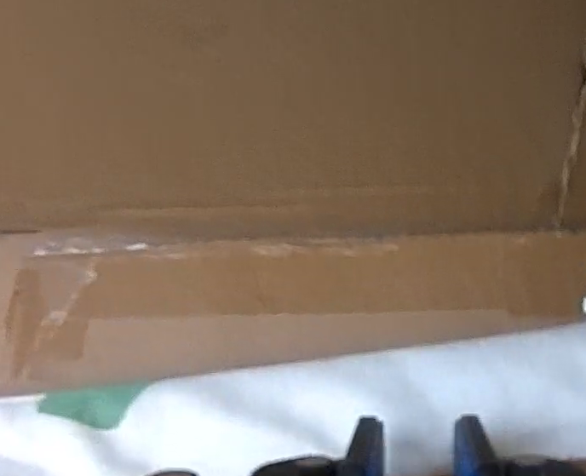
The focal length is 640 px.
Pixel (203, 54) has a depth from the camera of 6.4in.
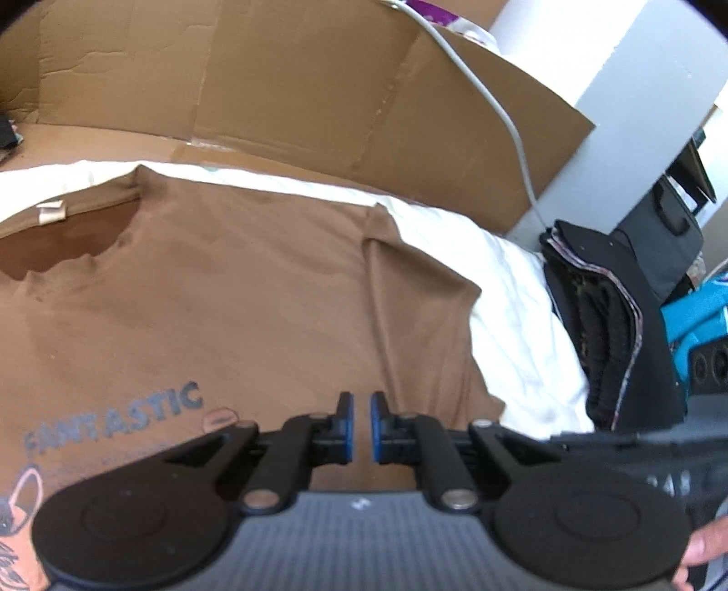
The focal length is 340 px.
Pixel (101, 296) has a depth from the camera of 6.7in.
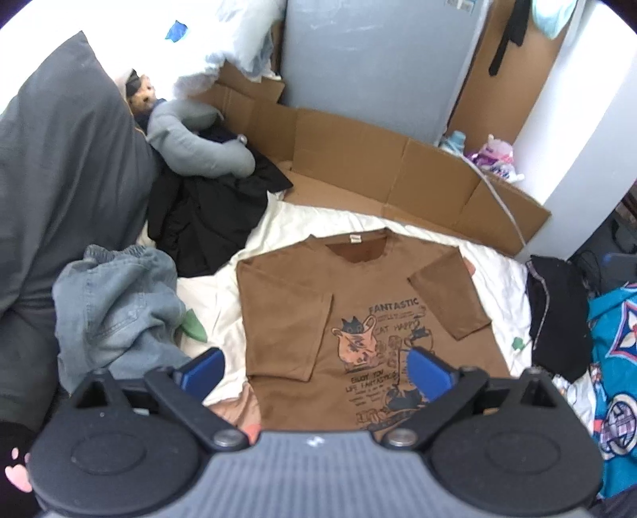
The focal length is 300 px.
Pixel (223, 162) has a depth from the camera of 22.0in.
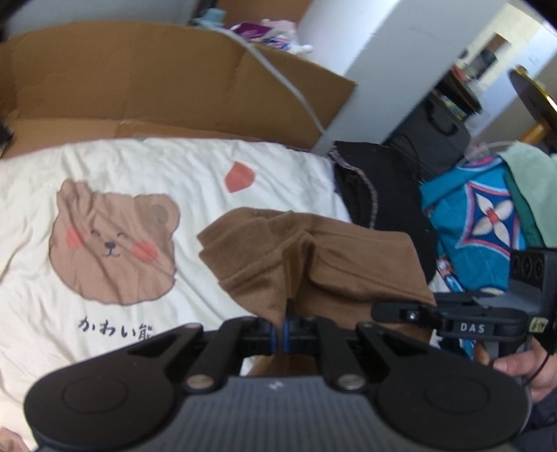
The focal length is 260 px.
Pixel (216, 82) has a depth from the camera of 15.3in.
